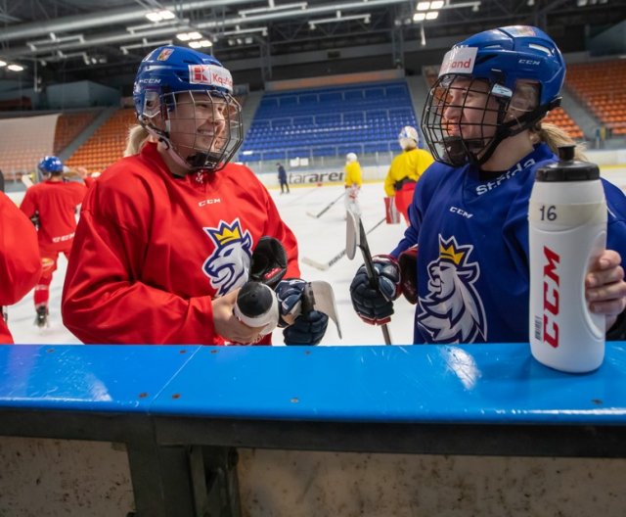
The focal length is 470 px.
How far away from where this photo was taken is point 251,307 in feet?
2.92

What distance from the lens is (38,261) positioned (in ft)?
4.40

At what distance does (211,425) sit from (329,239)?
16.3 ft

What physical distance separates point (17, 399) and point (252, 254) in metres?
0.76

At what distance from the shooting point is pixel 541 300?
0.58 metres

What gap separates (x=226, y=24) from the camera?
14102 mm

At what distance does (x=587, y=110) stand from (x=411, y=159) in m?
13.3

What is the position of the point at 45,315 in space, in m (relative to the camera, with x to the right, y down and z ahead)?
(-2.00, 0.43, 3.51)

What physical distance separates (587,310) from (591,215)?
4.5 inches

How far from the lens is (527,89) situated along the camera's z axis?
0.96 meters

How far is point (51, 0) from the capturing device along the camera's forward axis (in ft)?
41.9

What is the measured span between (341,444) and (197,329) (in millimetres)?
576

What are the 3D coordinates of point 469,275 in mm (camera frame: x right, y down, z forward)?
(330, 36, 992)

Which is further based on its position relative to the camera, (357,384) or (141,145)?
(141,145)

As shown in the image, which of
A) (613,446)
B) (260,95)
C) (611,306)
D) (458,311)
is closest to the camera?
(613,446)

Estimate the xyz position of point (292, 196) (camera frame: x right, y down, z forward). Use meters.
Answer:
(-0.45, -1.39, 10.46)

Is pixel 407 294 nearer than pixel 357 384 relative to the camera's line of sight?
No

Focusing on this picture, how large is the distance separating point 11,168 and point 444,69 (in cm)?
1877

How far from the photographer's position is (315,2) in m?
14.6

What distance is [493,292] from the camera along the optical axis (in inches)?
37.2

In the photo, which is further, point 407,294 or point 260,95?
point 260,95

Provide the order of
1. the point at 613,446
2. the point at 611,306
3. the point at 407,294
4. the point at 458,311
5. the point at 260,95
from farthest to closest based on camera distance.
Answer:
the point at 260,95, the point at 407,294, the point at 458,311, the point at 611,306, the point at 613,446

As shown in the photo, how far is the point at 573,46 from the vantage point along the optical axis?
60.1 feet
